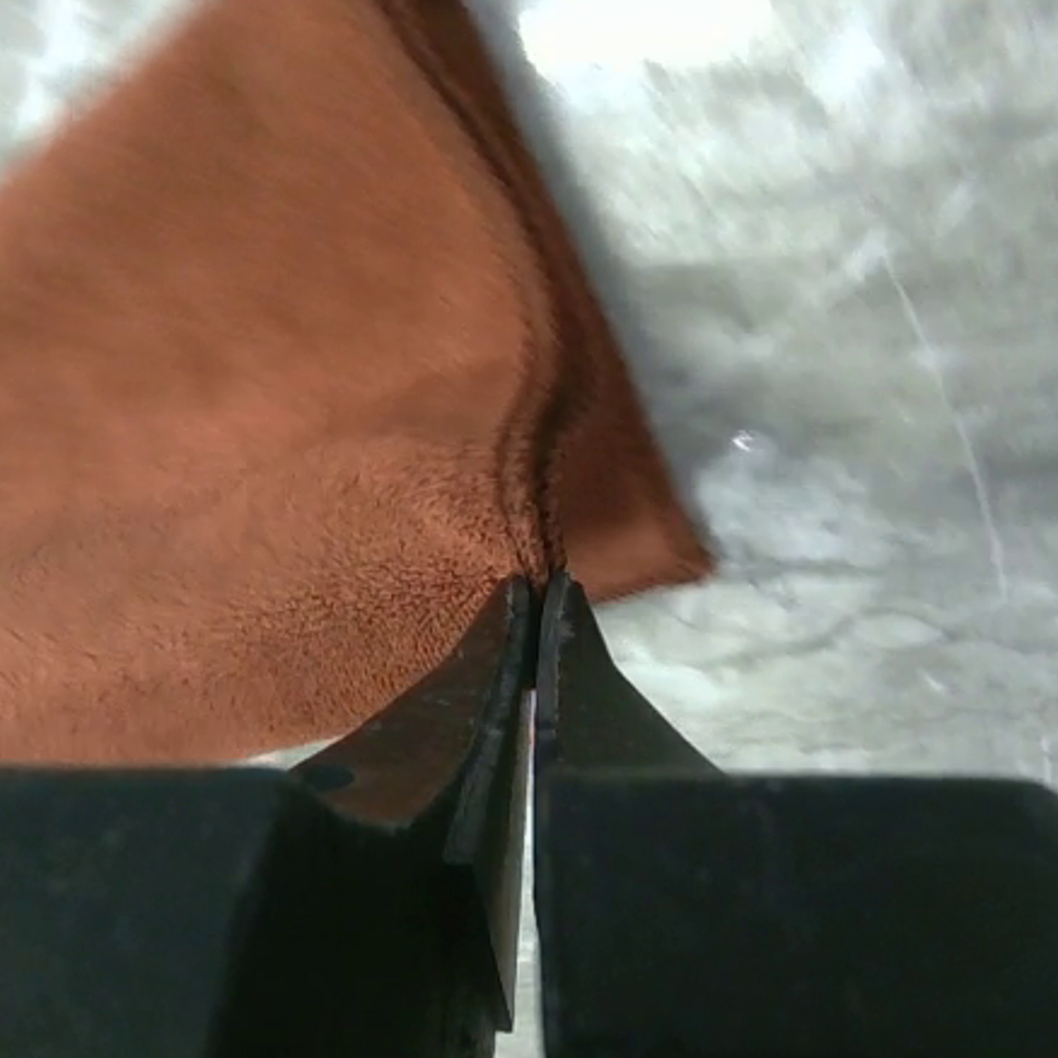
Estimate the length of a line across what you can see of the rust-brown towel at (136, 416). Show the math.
True size ≈ 15.1 cm
Edges: (26, 163), (280, 745)
Size in pixels = √((280 − 26)² + (745 − 163)²) = 635 px
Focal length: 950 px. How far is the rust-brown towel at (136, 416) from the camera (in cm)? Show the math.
Depth = focal length × true size ÷ size in pixels = 950 × 15.1 ÷ 635 = 22.6 cm
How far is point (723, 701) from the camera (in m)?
0.209
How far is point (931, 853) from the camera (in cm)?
3.2
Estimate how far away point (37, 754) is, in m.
0.259
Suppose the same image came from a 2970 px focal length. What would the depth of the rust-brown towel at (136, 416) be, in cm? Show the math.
Depth = focal length × true size ÷ size in pixels = 2970 × 15.1 ÷ 635 = 70.6 cm
